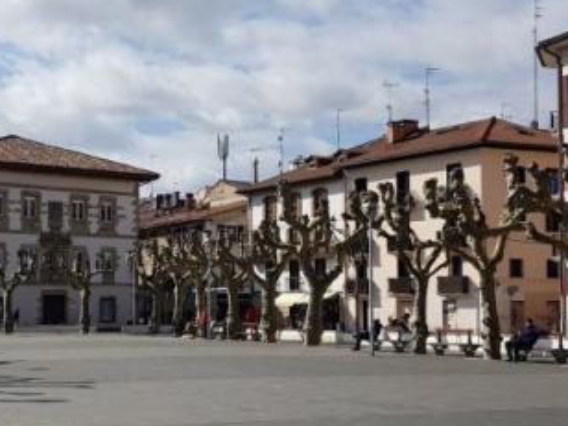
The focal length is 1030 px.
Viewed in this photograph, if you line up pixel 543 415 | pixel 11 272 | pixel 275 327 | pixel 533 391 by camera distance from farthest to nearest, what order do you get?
pixel 11 272 > pixel 275 327 > pixel 533 391 > pixel 543 415

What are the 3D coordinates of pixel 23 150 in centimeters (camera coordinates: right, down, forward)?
(-1858, -448, 7264)

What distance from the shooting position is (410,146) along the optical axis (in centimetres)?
5904

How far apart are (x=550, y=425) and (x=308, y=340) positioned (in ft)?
94.6

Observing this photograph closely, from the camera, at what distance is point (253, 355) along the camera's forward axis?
3159cm

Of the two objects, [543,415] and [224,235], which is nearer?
[543,415]

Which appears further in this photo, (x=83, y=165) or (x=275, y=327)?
(x=83, y=165)

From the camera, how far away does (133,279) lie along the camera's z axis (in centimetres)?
7377

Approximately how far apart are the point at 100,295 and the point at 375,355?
139ft

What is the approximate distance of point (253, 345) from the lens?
131 feet

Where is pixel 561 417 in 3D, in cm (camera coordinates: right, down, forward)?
(369, 274, 1393)

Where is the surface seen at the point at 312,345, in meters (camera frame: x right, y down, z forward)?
(1.13, 5.31, 41.07)

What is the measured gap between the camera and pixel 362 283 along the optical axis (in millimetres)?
61606

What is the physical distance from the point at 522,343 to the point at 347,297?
111 feet

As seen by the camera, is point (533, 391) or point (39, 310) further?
point (39, 310)

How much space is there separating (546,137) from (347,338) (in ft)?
70.7

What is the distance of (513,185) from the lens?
2758 centimetres

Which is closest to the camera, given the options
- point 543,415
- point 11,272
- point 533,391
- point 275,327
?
point 543,415

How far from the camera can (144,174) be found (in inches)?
2971

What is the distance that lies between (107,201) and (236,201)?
1046 centimetres

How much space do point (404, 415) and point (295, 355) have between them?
18654 mm

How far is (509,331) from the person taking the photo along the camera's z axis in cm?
5465

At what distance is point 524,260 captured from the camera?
184ft
